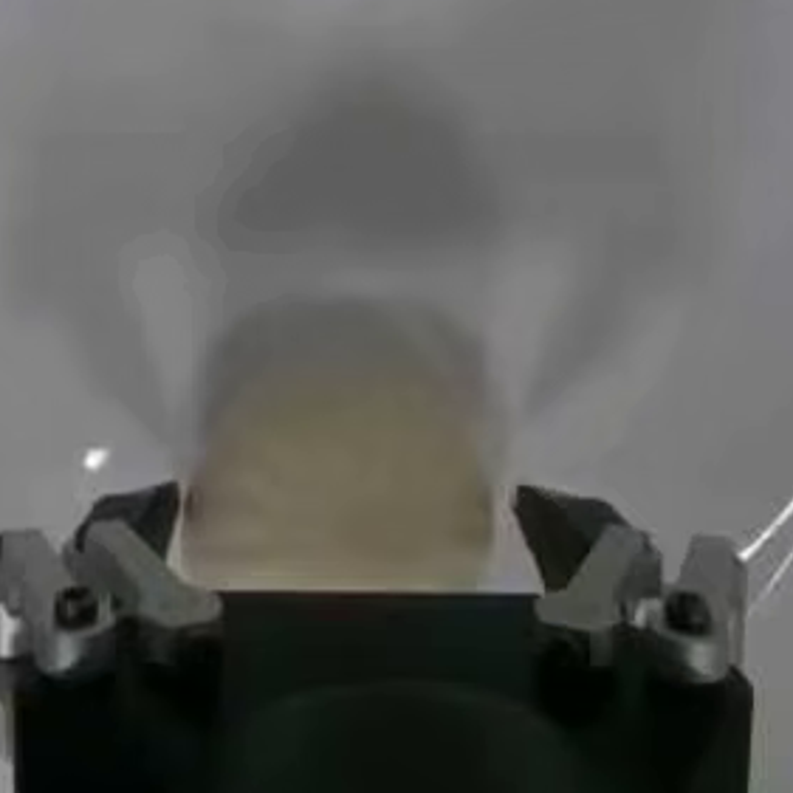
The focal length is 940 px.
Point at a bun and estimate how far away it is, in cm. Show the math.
Pixel: (334, 455)
Opposite edges: (198, 447), (500, 447)
Size in the image = 500 - 198 = 302 px
Physical size ≈ 8.5 cm
Distance = focal length * physical size / size in the image = 940 * 8.5 / 302 = 26.5 cm
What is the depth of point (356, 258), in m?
0.253
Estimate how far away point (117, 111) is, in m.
0.246
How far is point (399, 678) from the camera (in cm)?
14.2
